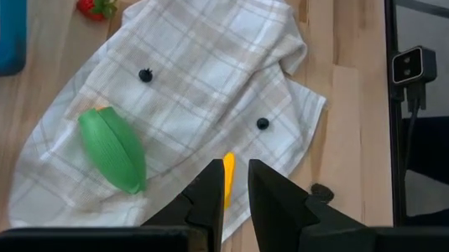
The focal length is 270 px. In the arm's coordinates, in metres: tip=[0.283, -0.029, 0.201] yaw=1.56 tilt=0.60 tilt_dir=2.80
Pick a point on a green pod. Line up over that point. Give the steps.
Green pod: pixel (112, 143)
Spot straight below the gripper: (185, 181)
Error right in the image: about -0.073 m
Error up in the image: about 0.033 m
Image right, in the arm's axes = (cos(yaw), sin(yaw)) = (cos(1.56), sin(1.56)) = (0.011, 1.000)
Image up, in the arm's axes = (-sin(yaw), cos(yaw)) = (-1.000, 0.011)
Move = error right * image right + error up * image up = -0.073 * (0.011, 1.000) + 0.033 * (-1.000, 0.011) = (-0.034, -0.073) m
New position = tip + move = (0.283, -0.029) + (-0.034, -0.073) = (0.249, -0.102) m
Distance to move = sqrt((-0.034)^2 + (-0.073)^2) = 0.081 m
Lined up before moving (within 0.02 m)? 0.081 >= 0.02, so no
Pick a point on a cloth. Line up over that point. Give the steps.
Cloth: pixel (211, 33)
Spot straight below the gripper: (185, 181)
Error right in the image: about 0.026 m
Error up in the image: about 0.181 m
Image right, in the arm's axes = (cos(yaw), sin(yaw)) = (cos(1.56), sin(1.56)) = (0.011, 1.000)
Image up, in the arm's axes = (-sin(yaw), cos(yaw)) = (-1.000, 0.011)
Move = error right * image right + error up * image up = 0.026 * (0.011, 1.000) + 0.181 * (-1.000, 0.011) = (-0.181, 0.028) m
New position = tip + move = (0.283, -0.029) + (-0.181, 0.028) = (0.102, -0.001) m
Distance to move = sqrt((-0.181)^2 + 0.028^2) = 0.183 m
Lined up before moving (within 0.02 m)? 0.183 >= 0.02, so no
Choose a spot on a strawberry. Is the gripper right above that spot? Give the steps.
Strawberry: pixel (95, 6)
Spot straight below the gripper: (185, 181)
Error right in the image: about -0.109 m
Error up in the image: about 0.195 m
Image right, in the arm's axes = (cos(yaw), sin(yaw)) = (cos(1.56), sin(1.56)) = (0.011, 1.000)
Image up, in the arm's axes = (-sin(yaw), cos(yaw)) = (-1.000, 0.011)
Move = error right * image right + error up * image up = -0.109 * (0.011, 1.000) + 0.195 * (-1.000, 0.011) = (-0.196, -0.107) m
New position = tip + move = (0.283, -0.029) + (-0.196, -0.107) = (0.087, -0.136) m
Distance to move = sqrt((-0.196)^2 + (-0.107)^2) = 0.223 m
Lined up (within 0.02 m)? 0.223 >= 0.02, so no
